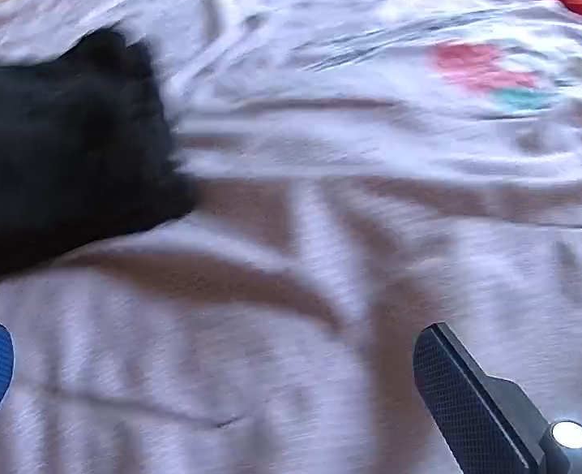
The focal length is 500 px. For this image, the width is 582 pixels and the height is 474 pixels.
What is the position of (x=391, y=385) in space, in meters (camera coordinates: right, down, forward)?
(0.038, 0.055, 0.177)

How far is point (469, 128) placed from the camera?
288mm

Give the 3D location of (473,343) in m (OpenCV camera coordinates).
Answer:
(0.069, 0.041, 0.176)

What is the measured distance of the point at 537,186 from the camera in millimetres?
227

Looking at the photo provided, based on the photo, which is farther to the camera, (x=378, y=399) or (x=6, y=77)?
(x=6, y=77)

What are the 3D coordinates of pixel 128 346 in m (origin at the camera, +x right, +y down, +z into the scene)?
(-0.066, 0.046, 0.196)

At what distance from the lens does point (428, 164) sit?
0.800 feet

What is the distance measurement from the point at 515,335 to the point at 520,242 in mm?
50

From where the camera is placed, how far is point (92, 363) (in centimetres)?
19.1

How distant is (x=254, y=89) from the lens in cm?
34.6

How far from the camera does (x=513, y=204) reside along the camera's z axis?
0.732ft

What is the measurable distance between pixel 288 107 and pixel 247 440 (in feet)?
0.70

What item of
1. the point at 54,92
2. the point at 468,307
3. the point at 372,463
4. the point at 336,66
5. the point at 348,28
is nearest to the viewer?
the point at 372,463

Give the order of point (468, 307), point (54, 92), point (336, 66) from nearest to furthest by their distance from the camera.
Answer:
point (468, 307), point (54, 92), point (336, 66)

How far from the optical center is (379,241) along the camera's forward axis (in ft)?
0.71

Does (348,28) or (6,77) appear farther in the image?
(348,28)

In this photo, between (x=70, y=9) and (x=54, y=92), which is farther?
(x=70, y=9)

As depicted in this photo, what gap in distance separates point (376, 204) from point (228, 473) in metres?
0.13

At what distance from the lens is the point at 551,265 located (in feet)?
0.67

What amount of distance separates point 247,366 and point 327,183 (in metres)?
0.09

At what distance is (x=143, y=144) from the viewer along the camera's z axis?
0.755ft

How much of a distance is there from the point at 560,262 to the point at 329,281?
108 millimetres

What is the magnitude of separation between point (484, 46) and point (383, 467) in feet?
1.09
